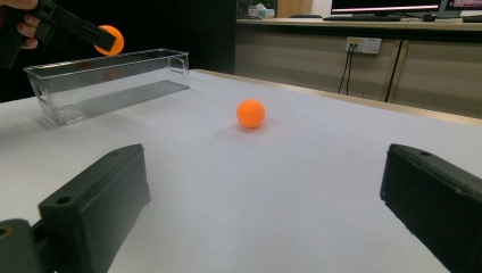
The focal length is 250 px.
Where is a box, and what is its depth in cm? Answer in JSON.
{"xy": [88, 88], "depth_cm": 37.2}
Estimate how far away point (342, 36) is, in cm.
141.4
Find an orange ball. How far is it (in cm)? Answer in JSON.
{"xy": [250, 113], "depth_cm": 33.1}
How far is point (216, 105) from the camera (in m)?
0.434
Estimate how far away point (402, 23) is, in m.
1.202
